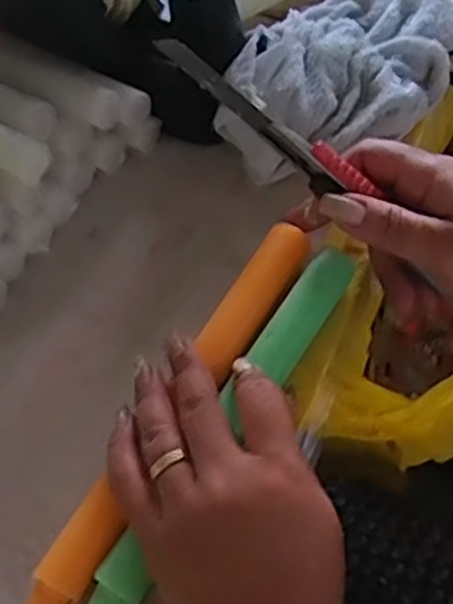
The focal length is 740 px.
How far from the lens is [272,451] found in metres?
0.286

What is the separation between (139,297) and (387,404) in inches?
5.75

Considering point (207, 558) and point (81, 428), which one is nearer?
point (207, 558)

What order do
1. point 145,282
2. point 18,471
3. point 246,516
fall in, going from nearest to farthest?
point 246,516 → point 18,471 → point 145,282

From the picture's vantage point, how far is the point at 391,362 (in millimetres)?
518

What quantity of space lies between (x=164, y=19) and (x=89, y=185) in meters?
0.107

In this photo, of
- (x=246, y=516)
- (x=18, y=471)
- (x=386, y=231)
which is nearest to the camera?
(x=246, y=516)

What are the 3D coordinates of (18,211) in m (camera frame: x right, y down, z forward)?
(-0.115, -0.050, 0.411)

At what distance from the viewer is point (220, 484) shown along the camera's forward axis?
285 mm

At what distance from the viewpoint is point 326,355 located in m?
0.372

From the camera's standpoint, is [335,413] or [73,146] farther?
[73,146]

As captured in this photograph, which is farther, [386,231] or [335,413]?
[335,413]

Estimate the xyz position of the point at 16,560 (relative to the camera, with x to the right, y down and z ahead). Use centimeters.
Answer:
(-9.4, 11.7, 34.3)

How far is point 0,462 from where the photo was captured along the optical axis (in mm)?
371

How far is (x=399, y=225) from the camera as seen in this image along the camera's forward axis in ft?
1.069

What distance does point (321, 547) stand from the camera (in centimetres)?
27.8

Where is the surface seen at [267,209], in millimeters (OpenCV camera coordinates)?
(23, -53, 415)

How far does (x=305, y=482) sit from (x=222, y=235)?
0.561 ft

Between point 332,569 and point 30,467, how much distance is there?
0.537ft

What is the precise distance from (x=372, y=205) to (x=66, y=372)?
181 millimetres

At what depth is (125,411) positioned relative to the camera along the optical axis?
1.106ft

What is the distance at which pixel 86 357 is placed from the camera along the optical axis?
0.396m

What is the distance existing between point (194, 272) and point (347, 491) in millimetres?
202
